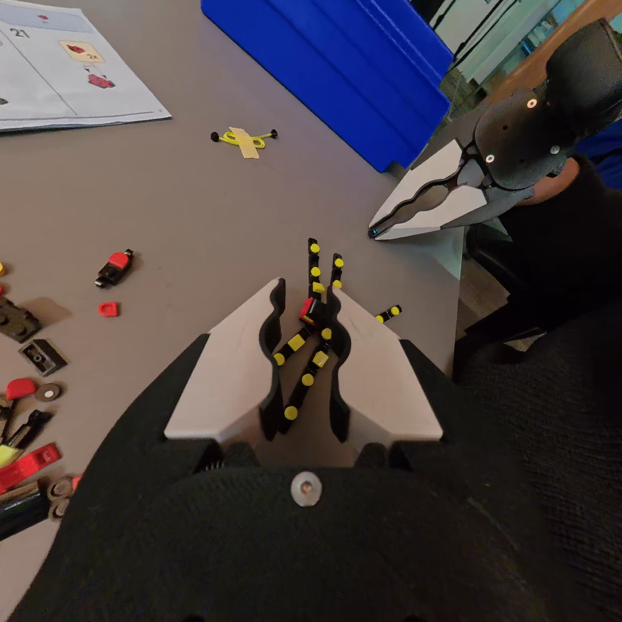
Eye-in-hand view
Q1. 10 cm — is the surface at (385,300) closer than that to the camera?
A1. no

Q2. Depth check: which is nearer the camera, the surface at (160,347) or the surface at (541,90)?
A2. surface at (160,347)

Q3. 20 cm: is the surface at (362,168) farther than that from the camera?
A3. yes

Q4. I want to know how far the surface at (301,169) is from the camera. Answer in cm. Roughly is fine. Leave out the unit.
A4. 27

Q5. Report the depth value at the surface at (311,307). Answer in cm. Roughly is fine. Leave out the unit.
A5. 18

